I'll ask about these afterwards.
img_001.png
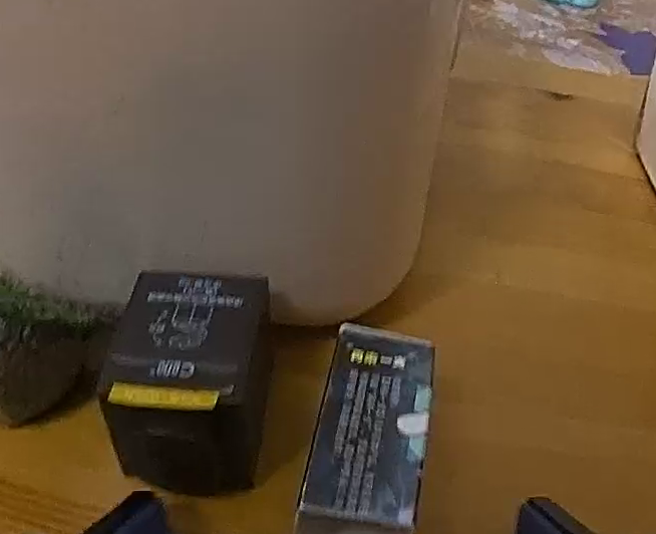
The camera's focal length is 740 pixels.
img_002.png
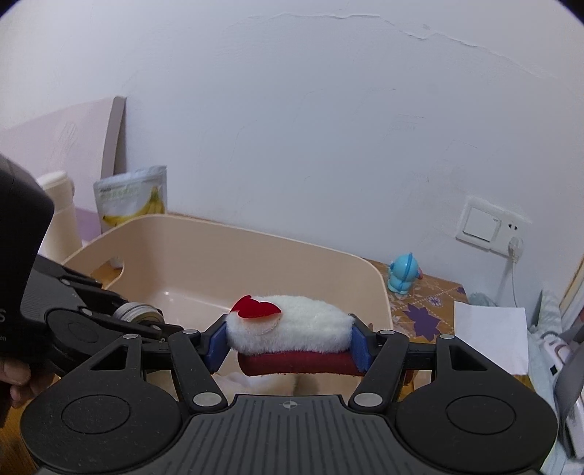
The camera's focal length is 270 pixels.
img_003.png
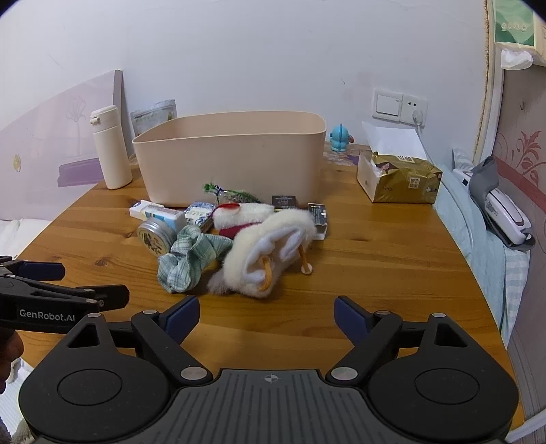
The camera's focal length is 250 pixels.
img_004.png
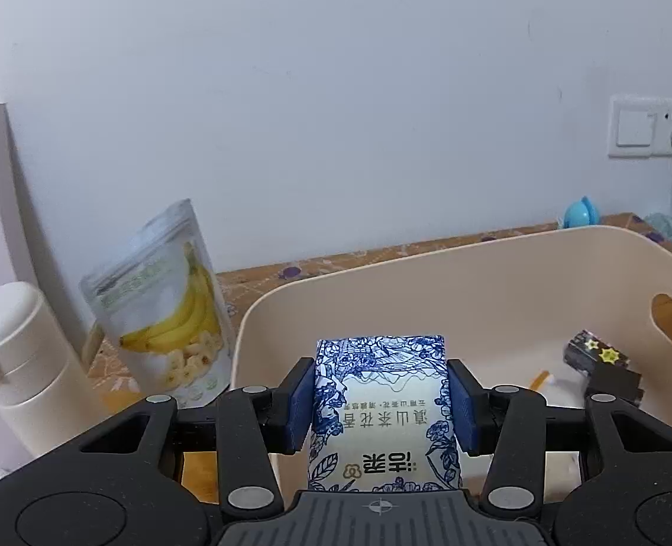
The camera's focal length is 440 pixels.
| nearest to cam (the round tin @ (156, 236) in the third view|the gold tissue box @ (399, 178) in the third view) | The round tin. |
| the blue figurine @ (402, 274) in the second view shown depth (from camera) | 41.6 cm. |
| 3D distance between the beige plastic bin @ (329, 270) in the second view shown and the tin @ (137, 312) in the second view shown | 19.6 cm. |
